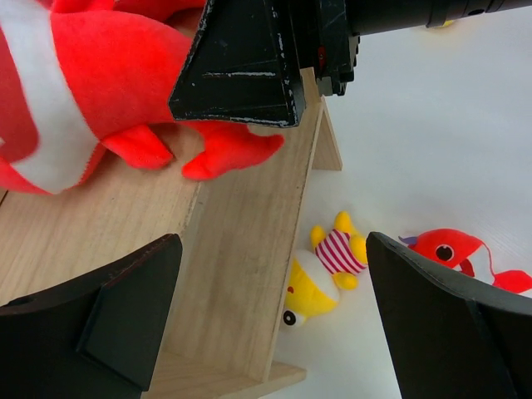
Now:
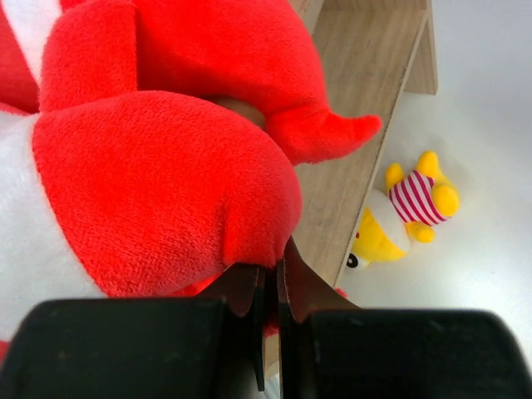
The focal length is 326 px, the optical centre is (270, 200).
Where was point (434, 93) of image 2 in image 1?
[340, 169]
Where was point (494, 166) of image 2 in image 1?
[394, 222]
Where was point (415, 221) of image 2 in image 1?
[340, 272]
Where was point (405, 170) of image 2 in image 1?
[325, 230]
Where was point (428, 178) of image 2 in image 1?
[345, 233]
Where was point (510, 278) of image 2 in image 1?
hidden
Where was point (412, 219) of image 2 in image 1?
[337, 270]
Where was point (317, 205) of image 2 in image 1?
[252, 255]
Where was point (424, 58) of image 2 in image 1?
[327, 140]
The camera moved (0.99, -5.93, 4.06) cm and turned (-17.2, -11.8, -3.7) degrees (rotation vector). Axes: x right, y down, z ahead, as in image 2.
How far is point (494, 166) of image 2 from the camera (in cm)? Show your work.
Same point in image 1: (394, 222)
Lens distortion: small
With the camera's turn undone = (394, 222) rotated by (17.2, 11.8, 3.7) degrees = (485, 131)
Disparity in y = 131 - 166 = -35 px
Pixels from centre = 131 - 200 = -69 px
Depth = (focal length × move down - pixels from centre × move ahead) / disparity = (326 × (-5.93) - (-69) × 4.06) / (-35) = (-1933.18 - (-280.14)) / (-35) = -1653.04 / (-35) = 47.2 cm
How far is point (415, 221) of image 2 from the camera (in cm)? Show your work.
Same point in image 1: (340, 272)
Lens distortion: small
With the camera's turn undone = (340, 272) rotated by (17.2, 11.8, 3.7) degrees = (410, 181)
Disparity in y = 181 - 221 = -40 px
Pixels from centre = 181 - 200 = -19 px
Depth = (focal length × move down - pixels from centre × move ahead) / disparity = (326 × (-5.93) - (-19) × 4.06) / (-40) = (-1933.18 - (-77.14)) / (-40) = -1856.04 / (-40) = 46.4 cm
